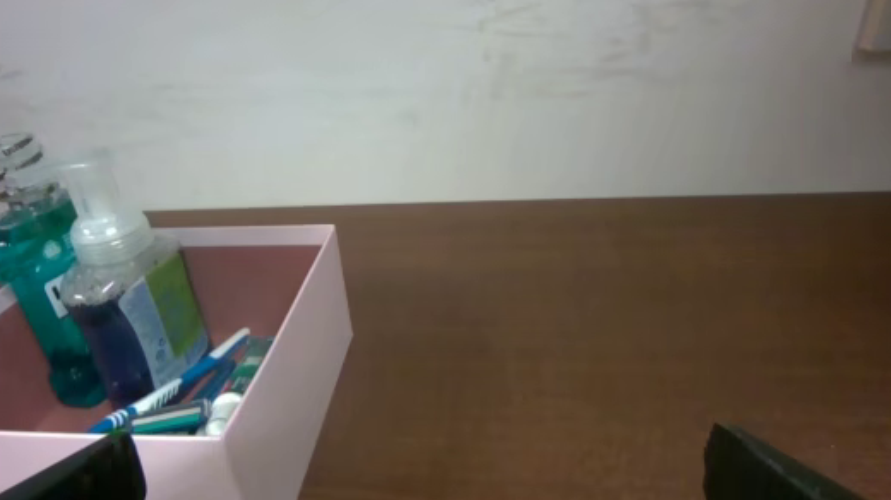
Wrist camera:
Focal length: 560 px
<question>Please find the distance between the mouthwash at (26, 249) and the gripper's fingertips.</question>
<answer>32 centimetres</answer>
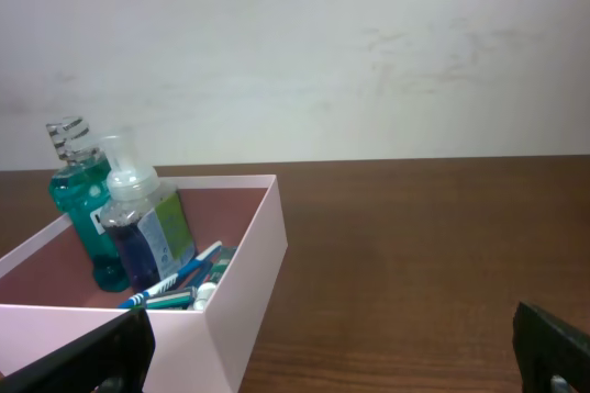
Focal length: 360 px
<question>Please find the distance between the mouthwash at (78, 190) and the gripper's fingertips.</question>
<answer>32 centimetres</answer>
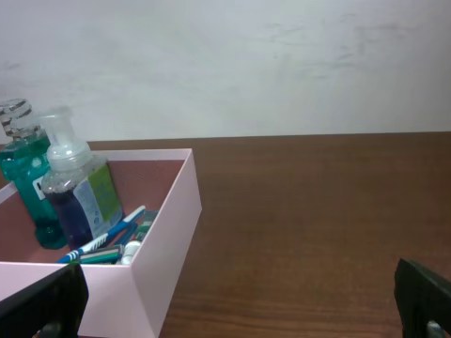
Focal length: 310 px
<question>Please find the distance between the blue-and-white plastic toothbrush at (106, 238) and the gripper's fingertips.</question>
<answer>30 centimetres</answer>
